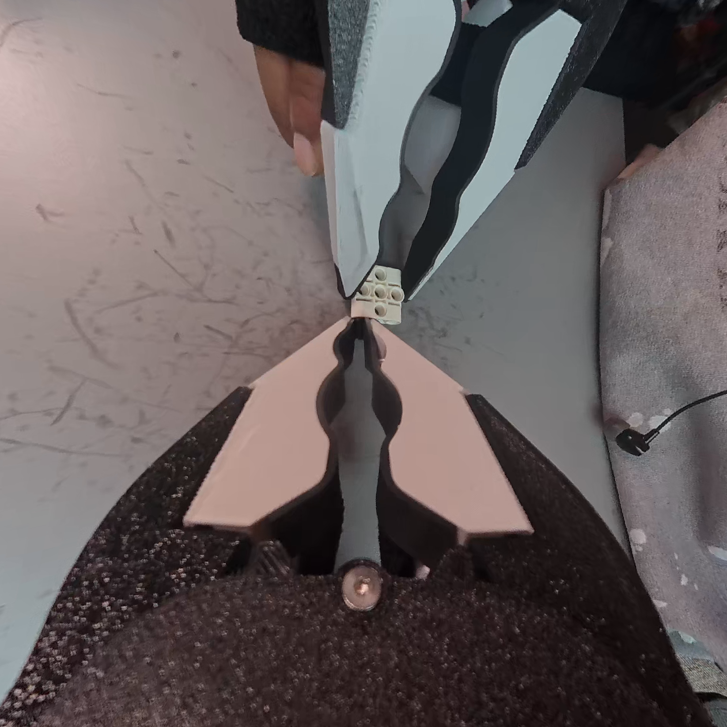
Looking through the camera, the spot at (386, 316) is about 15.5 cm away.
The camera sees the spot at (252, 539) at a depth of 6.3 cm.
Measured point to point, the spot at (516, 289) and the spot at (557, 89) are 9.5 cm apart.
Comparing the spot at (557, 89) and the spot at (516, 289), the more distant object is the spot at (516, 289).
